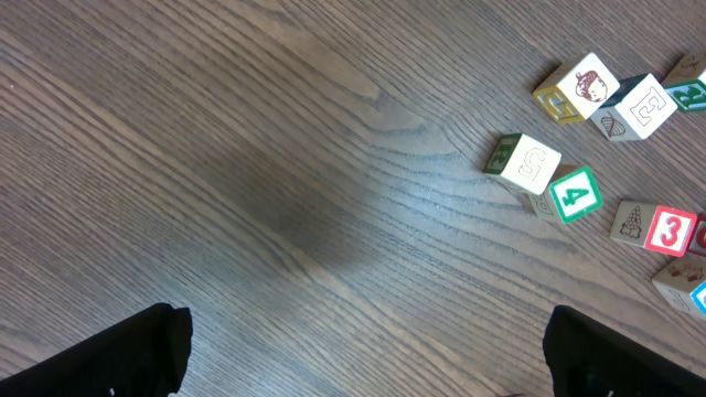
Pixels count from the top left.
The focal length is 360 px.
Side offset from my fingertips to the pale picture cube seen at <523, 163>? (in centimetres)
10.7 centimetres to the right, approximately.

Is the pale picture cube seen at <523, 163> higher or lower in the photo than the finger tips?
In the photo, the pale picture cube seen at <523, 163> appears higher than the finger tips.

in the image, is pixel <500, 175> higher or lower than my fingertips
In the image, pixel <500, 175> appears higher than the fingertips.

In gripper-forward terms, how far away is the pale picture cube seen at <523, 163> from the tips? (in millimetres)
Roughly 142 millimetres ahead of the tips.

